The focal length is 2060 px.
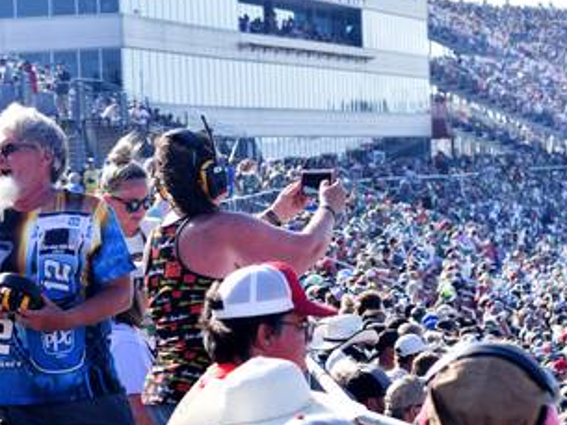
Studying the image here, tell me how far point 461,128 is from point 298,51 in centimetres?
1312

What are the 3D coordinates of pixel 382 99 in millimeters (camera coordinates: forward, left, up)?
(72708, -3472, 3999)

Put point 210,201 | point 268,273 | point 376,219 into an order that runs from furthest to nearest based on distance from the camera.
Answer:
point 376,219
point 210,201
point 268,273

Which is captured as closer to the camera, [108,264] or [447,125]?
[108,264]

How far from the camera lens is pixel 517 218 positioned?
5310 cm

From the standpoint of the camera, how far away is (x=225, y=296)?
5.88 m

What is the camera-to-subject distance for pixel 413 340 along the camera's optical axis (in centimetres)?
1087

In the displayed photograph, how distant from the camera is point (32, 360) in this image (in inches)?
265

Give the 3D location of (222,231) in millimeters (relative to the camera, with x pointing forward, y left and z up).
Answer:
(6759, 202, -61)

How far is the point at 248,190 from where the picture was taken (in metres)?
25.4

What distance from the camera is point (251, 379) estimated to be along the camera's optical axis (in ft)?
17.5

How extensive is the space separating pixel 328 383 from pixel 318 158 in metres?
55.1

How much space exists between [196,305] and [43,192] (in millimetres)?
643

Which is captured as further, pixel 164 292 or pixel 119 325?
pixel 119 325

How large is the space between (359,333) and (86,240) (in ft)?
9.47

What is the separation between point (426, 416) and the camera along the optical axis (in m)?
4.37

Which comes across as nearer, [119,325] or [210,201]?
[210,201]

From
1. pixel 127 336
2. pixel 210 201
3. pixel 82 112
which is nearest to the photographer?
pixel 210 201

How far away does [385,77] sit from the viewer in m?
73.5

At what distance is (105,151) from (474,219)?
63.5 feet

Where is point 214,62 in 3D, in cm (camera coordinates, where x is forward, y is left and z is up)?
(6035, 202, 442)

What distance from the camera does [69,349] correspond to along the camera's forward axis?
22.1 ft

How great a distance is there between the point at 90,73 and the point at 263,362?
50580mm
